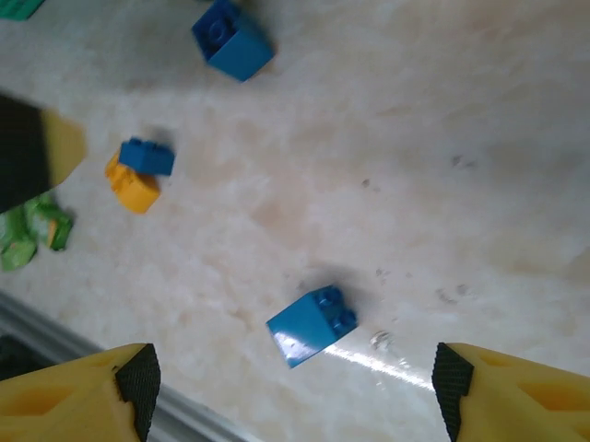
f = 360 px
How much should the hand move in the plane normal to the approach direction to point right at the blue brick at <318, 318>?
right by 13 mm; down by 66 mm
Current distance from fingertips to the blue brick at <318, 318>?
116 mm
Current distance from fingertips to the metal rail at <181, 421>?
274 mm
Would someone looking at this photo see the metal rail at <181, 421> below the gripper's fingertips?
yes
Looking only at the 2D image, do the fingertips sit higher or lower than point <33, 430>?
higher
